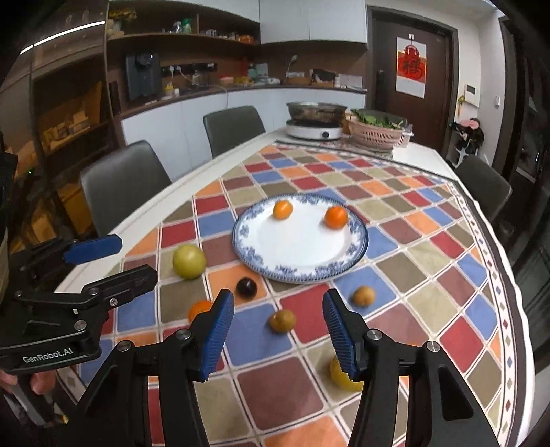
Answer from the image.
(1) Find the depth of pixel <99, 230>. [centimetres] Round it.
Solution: I'd say 59 centimetres.
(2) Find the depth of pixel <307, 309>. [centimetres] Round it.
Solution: I'd say 24 centimetres.
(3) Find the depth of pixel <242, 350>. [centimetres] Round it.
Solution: I'd say 20 centimetres.
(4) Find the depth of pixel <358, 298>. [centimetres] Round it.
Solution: I'd say 23 centimetres.
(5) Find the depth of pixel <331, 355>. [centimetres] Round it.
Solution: I'd say 20 centimetres.
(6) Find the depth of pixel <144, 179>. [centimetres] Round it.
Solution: I'd say 73 centimetres.
